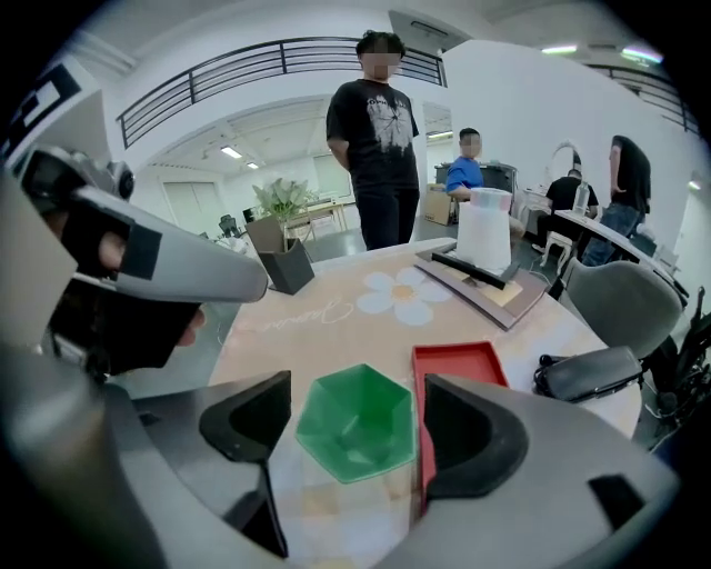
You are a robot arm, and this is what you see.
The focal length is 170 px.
(1) pixel <450, 360> further than 0.26 feet from cam
Solution: yes
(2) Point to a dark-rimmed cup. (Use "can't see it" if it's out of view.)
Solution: can't see it
(3) I'd like the distance from the camera to pixel <273, 162>. Use feet. Roughly is fine.
Solution: 13 feet
(4) Any worktop in view?
Solution: yes
